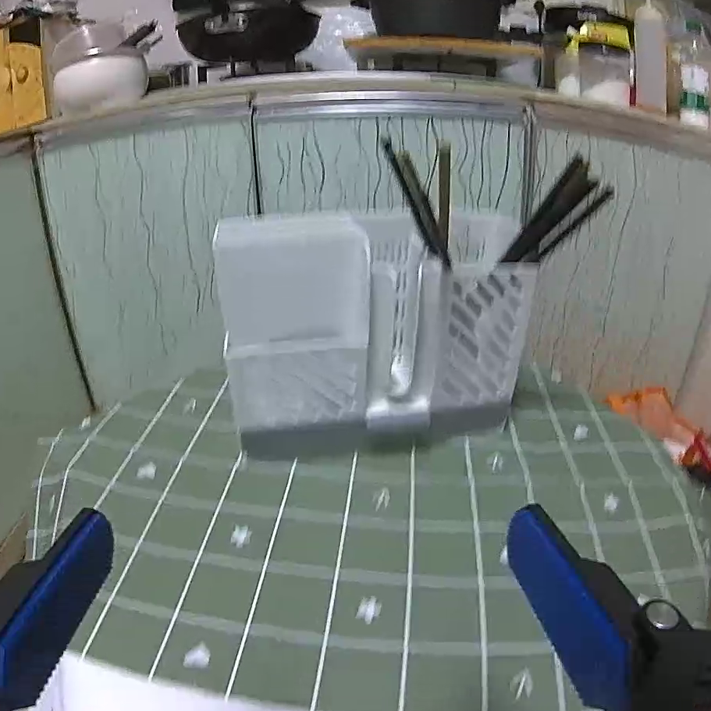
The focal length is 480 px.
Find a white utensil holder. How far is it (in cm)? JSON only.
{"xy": [434, 364], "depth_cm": 36.6}
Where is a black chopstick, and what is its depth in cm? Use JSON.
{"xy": [595, 206], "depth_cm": 27.6}
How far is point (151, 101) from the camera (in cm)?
69.4
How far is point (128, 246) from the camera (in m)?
0.84
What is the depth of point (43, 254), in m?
0.85
